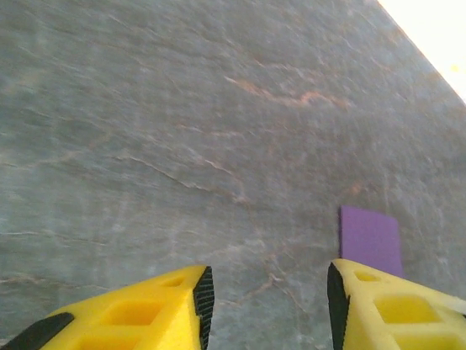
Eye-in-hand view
Advance the TCP 0.45 m along its approach direction: would it remain short of the purple paper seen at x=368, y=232?
=> no
From the wrist camera, does the purple paper show up left or right of the gripper? Tell me briefly.
=> Confirmed: right.
